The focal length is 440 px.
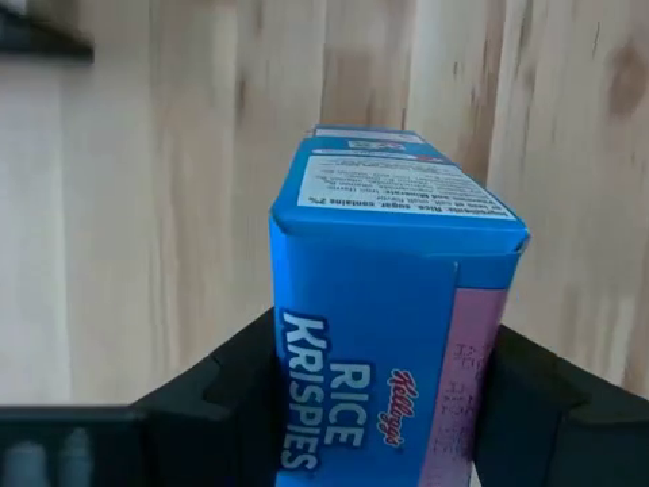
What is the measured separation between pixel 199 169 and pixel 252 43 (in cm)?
6.6

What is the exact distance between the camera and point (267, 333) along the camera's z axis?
0.085 m

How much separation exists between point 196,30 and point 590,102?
19.2cm

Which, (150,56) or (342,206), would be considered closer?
(342,206)

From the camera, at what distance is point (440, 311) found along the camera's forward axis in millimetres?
67

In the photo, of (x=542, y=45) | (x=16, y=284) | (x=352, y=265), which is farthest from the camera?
(x=16, y=284)

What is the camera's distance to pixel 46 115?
0.223 metres

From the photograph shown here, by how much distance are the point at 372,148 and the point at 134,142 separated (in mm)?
156

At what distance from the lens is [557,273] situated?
0.219 m

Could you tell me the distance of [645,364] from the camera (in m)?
0.223

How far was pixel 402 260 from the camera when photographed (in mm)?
64

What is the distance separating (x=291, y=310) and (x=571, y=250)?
0.649ft

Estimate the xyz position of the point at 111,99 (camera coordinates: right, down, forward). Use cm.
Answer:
(-10.6, -7.2, 22.0)

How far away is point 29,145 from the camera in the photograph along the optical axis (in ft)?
0.742

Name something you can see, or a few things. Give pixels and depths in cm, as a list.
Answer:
- blue box (387, 311): 6.7 cm

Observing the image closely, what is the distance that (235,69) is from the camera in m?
0.214

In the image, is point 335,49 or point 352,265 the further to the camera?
point 335,49

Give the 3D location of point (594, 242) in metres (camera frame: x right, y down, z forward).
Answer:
(0.136, 0.000, 0.215)
